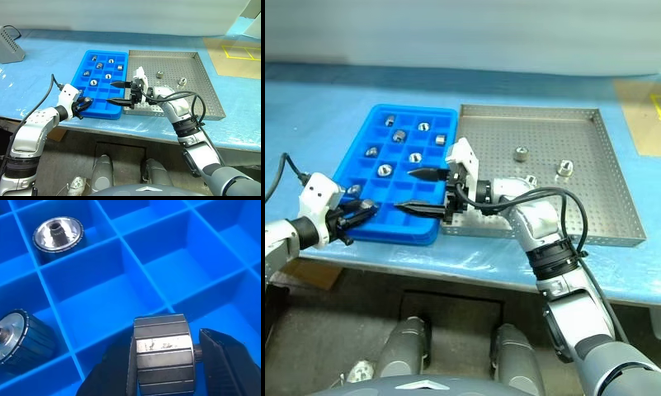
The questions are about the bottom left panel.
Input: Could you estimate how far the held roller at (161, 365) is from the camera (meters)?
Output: 0.086
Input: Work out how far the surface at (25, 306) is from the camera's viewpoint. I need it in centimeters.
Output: 15.6
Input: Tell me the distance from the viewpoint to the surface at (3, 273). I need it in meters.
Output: 0.188
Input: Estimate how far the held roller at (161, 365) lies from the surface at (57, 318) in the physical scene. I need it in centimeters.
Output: 6.5
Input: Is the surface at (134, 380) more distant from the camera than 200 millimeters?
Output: No
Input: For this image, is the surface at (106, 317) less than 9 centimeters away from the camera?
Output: No
